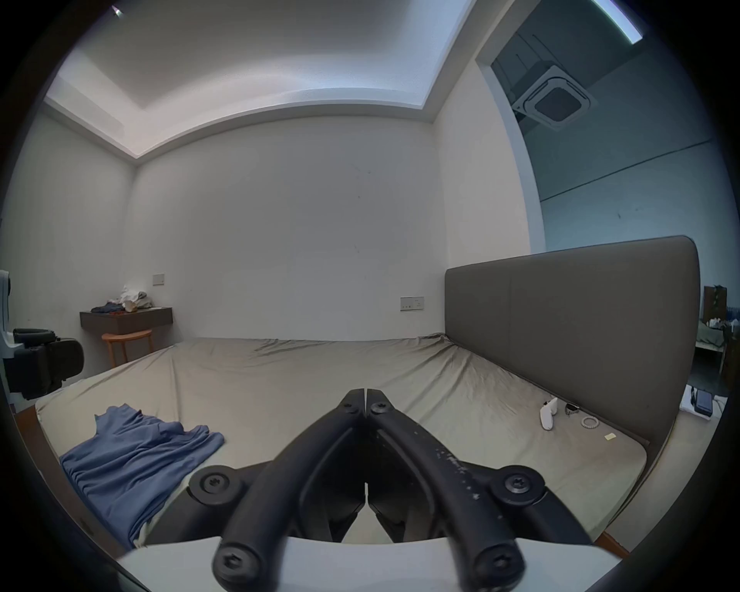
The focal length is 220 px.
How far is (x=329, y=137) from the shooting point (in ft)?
4.795

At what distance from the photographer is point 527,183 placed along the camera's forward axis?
73.8 centimetres

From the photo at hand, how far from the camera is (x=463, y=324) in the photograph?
49.06 inches

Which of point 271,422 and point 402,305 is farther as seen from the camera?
point 402,305

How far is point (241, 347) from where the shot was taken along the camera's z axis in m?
1.227

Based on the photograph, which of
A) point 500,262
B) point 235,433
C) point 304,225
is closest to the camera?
point 235,433

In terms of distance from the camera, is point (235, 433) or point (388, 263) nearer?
point (235, 433)

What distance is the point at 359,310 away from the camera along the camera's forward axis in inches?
59.86

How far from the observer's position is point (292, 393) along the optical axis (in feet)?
2.346

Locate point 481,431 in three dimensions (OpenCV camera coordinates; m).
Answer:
(0.295, 0.360, 0.461)

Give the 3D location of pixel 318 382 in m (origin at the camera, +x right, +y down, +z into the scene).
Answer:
(-0.209, 0.348, 0.823)

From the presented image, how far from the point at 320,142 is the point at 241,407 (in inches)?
72.11

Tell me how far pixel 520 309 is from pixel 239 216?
6.109 feet

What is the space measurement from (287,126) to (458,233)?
167.5 cm

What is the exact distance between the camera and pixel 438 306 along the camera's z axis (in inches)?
61.38

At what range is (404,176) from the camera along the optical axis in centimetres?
151.3

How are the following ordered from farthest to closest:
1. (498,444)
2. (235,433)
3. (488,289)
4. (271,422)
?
(488,289) → (271,422) → (235,433) → (498,444)

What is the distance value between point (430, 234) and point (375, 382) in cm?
115.0

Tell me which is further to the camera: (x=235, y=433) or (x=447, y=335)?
(x=447, y=335)

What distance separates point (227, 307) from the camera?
143.2 centimetres

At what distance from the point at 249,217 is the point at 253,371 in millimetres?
1149

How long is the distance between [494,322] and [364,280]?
0.893 meters

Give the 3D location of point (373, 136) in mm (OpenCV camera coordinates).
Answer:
(26, -1310, 1485)
